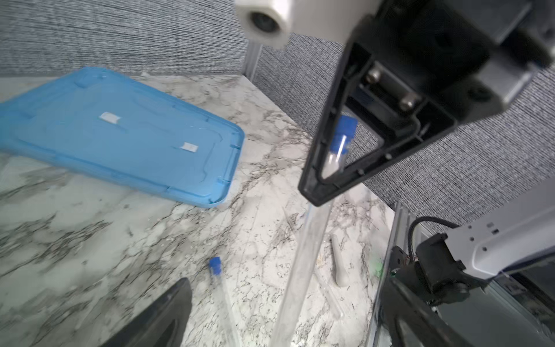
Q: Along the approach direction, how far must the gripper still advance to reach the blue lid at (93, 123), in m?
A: Around 0.278 m to go.
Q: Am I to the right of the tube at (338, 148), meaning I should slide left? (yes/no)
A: no
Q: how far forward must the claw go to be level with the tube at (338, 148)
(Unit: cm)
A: About 4.0 cm, forward only.
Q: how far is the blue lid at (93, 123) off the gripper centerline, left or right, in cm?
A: Best guess: 32.4 cm left.
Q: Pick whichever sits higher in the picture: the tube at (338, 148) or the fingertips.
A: The tube at (338, 148) is higher in the picture.
